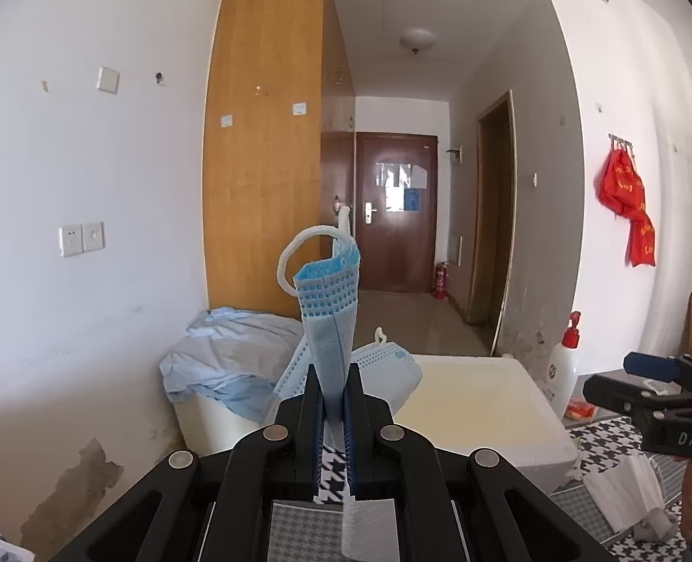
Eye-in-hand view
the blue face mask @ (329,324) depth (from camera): 0.09 m
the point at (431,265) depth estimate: 3.84 m
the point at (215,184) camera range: 1.33 m
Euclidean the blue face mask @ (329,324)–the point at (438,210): 3.88 m
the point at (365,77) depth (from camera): 2.82 m
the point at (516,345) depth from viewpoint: 1.81 m
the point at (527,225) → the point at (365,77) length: 2.36 m
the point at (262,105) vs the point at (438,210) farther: the point at (438,210)
